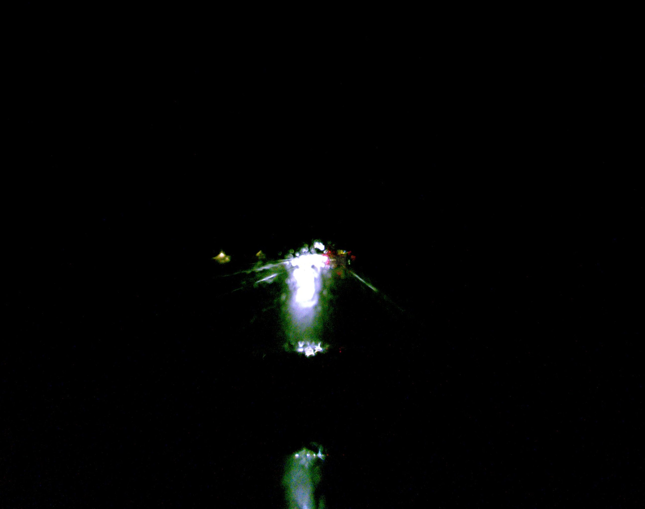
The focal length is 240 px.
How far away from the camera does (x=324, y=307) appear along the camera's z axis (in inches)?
273

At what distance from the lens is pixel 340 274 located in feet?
87.2

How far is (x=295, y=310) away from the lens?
6.82 m

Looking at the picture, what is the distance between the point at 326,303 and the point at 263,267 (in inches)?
846

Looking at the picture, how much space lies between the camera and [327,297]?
8.38 meters

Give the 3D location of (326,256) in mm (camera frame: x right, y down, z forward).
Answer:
(-81, 317, 26588)

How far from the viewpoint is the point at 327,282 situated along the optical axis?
12.6m

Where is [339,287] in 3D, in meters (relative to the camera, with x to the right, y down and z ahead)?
(0.55, 1.50, 10.61)

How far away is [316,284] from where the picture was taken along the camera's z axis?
38.1 feet

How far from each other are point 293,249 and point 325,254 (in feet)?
172

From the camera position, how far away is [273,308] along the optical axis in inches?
261

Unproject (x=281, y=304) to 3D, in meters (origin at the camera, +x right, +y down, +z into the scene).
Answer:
(-1.36, 1.51, 7.18)

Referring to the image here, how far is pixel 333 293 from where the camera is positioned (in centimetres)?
874

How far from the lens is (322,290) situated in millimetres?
9792
